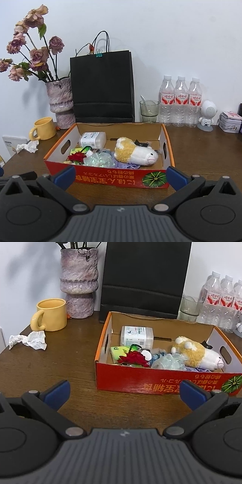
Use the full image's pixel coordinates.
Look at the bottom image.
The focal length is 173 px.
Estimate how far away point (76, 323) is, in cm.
54.9
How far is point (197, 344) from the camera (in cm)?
36.9
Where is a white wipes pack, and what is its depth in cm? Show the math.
Location: (137, 335)
Edges: (120, 334), (153, 339)
Size in pixels = √((153 - 120)² + (339 - 334)²) = 33 px
Physical size ≈ 8.3 cm
Depth = focal length · physical size / size in pixels = 173 · 8.3 / 33 = 43.5 cm
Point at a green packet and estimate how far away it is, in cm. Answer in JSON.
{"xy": [119, 351], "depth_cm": 40.1}
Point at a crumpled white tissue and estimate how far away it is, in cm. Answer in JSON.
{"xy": [29, 340], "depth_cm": 41.4}
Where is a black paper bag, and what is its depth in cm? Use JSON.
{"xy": [144, 272], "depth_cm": 49.0}
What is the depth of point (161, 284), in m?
0.499
